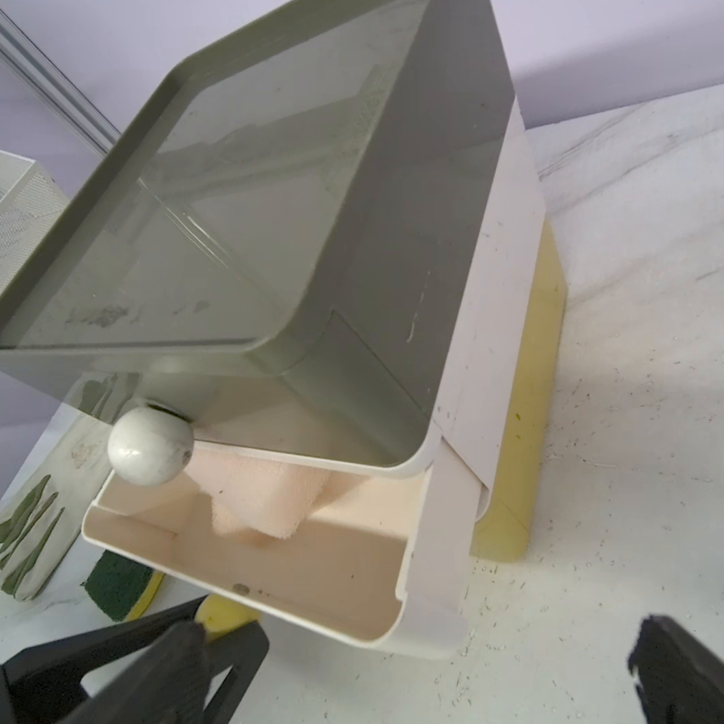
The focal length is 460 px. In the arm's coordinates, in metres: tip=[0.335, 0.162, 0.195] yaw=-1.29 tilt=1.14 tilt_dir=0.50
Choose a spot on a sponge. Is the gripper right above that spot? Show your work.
Sponge: pixel (266, 500)
Spot straight below the gripper: (577, 701)
Gap right in the picture ~ -0.104 m
Gap up in the picture ~ 0.068 m
Picture right, in the arm's axes = (cos(yaw), sin(yaw)) = (cos(-1.29), sin(-1.29)) = (0.277, -0.961)
Picture up, in the arm's axes = (-sin(yaw), cos(yaw)) = (0.961, 0.277)
Move = gap right * picture right + gap up * picture up = -0.104 * (0.277, -0.961) + 0.068 * (0.961, 0.277) = (0.037, 0.119) m
New position = tip + move = (0.335, 0.162) + (0.037, 0.119) = (0.372, 0.281) m
Distance to move = sqrt(0.037**2 + 0.119**2) = 0.125 m
Lined up (within 0.02 m)? 0.125 >= 0.02, so no
